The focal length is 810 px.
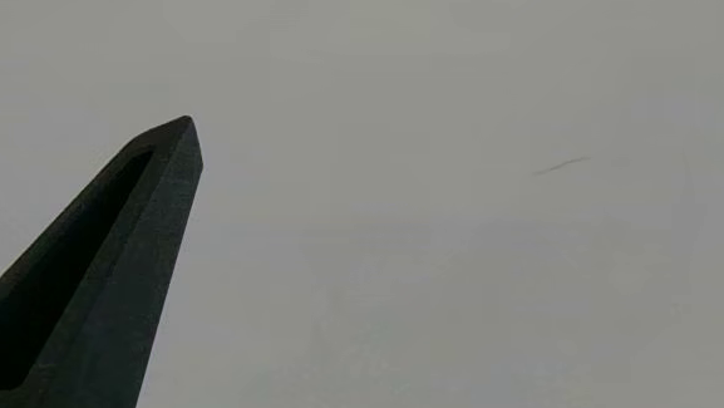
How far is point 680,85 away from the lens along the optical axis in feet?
1.114

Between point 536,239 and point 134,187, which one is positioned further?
point 536,239

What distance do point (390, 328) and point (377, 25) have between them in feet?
0.519

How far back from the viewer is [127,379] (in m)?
0.105

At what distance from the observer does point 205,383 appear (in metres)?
0.271

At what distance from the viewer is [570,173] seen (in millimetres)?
312

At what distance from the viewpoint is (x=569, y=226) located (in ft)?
0.976

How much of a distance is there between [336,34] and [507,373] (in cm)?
18.2

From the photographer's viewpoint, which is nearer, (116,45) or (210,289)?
(210,289)

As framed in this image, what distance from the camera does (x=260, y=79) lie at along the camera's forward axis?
358 millimetres

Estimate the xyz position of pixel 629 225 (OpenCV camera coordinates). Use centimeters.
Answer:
(10.0, 0.8, 29.5)

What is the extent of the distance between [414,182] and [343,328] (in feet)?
0.222

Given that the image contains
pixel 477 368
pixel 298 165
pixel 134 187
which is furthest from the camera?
pixel 298 165

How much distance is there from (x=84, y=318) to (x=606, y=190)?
0.248 metres

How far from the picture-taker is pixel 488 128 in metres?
0.330

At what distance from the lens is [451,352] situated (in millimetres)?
270

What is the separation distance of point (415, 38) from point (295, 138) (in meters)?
0.078

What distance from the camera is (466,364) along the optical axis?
0.267 metres

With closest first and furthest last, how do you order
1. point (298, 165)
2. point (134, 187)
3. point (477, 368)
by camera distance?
point (134, 187)
point (477, 368)
point (298, 165)

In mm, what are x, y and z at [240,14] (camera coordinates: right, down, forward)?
(-56, -90, 386)

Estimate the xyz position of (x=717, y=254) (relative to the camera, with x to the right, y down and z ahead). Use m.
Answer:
(0.129, 0.018, 0.285)

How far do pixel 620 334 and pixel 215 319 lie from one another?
0.454 feet

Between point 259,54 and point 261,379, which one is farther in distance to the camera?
point 259,54
